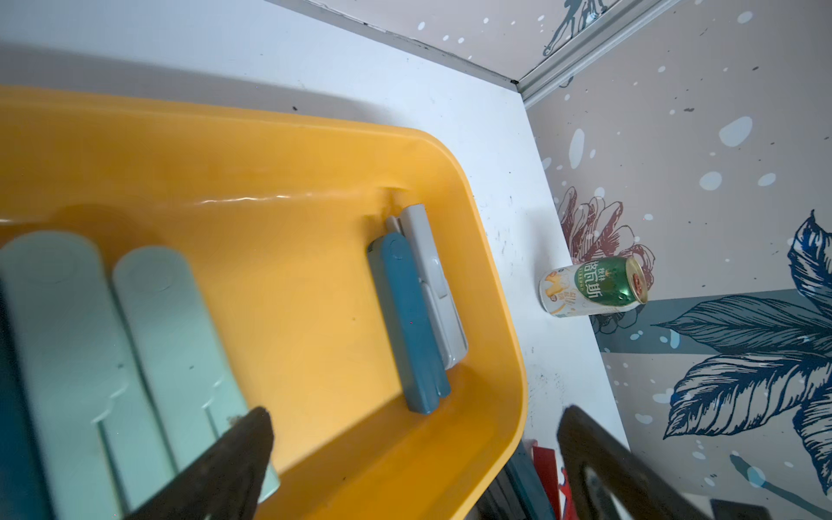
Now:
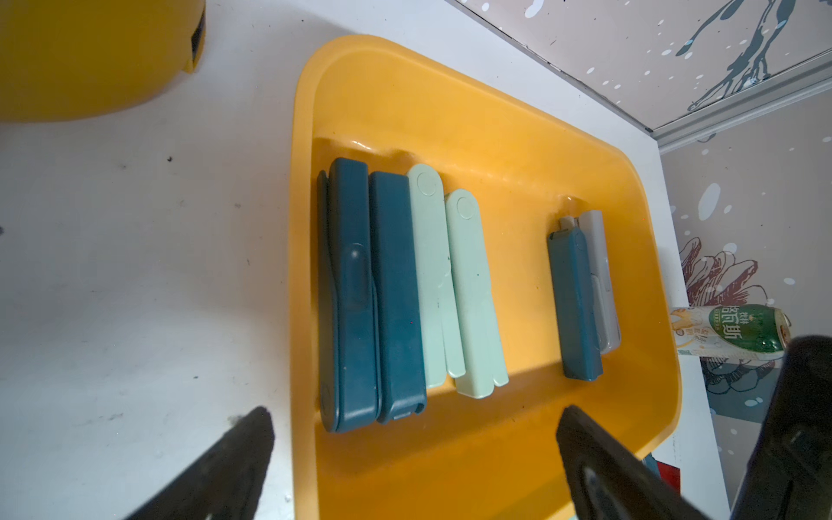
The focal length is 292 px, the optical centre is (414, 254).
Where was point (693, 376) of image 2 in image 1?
[578, 331]
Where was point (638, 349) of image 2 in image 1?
[488, 350]
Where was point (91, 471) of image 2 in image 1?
out of view
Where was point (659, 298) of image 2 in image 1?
[494, 292]
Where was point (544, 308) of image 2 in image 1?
[368, 339]
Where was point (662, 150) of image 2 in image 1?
[528, 102]
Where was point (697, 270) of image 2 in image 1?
[577, 219]
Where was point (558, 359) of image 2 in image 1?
[398, 391]
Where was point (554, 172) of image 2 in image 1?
[345, 172]
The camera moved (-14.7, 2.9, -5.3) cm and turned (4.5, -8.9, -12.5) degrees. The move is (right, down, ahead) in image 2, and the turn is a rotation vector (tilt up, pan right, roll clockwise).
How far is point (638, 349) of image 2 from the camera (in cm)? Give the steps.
Same point in image 1: (488, 350)
Lens distortion: small
Corrected for the turn = (488, 350) rotated by (-4.5, 8.9, 12.5) degrees = (514, 402)
Disparity in x = 514 - 638 = -124 px
Pixels from centre = 514 - 414 = 100 px
Depth = (focal length × move right - pixels from centre × move ahead) / disparity = (292 × (-14.7) - 100 × (-5.3)) / (-124) = (-4292.4 - (-530)) / (-124) = -3762.4 / (-124) = 30.3 cm
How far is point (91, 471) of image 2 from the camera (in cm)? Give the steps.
Same point in image 1: out of view, so can't triangulate
Depth ≈ 12.3 cm
